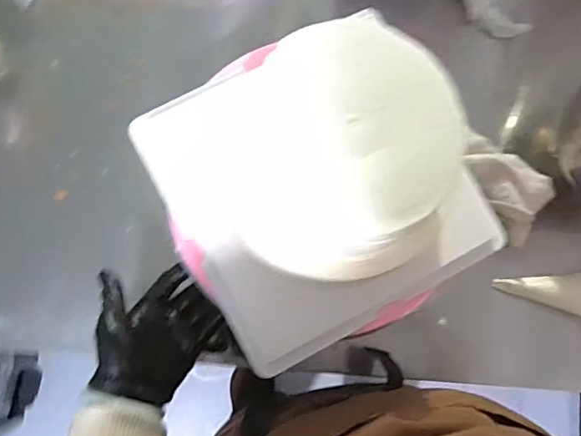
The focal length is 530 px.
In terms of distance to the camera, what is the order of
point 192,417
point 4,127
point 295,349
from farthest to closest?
point 192,417
point 4,127
point 295,349

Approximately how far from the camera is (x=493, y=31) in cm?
70.8

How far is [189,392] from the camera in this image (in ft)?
4.047

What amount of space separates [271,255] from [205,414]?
944mm

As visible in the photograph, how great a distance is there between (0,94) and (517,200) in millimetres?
629

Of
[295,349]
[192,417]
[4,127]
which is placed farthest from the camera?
[192,417]

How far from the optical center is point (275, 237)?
420 millimetres

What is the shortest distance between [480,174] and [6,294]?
1.946 feet

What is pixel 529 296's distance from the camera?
63.3cm

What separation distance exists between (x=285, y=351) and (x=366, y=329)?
80mm

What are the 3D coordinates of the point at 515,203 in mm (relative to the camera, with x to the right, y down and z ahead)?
(258, -15, 621)

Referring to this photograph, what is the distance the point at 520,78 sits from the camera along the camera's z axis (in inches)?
34.75

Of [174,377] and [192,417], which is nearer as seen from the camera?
[174,377]

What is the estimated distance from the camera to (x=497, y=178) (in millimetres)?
631

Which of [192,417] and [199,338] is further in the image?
[192,417]

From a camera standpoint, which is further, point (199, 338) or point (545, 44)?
point (545, 44)

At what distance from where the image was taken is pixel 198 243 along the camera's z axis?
0.492 m

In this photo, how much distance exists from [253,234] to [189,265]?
0.095 metres

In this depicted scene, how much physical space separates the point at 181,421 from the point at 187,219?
879 mm

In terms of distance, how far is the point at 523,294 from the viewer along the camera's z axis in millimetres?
635

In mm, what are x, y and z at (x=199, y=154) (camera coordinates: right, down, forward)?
(-81, -54, 472)

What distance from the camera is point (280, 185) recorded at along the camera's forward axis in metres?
0.415

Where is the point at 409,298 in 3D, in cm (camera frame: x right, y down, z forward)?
(11.2, 7.7, 50.1)
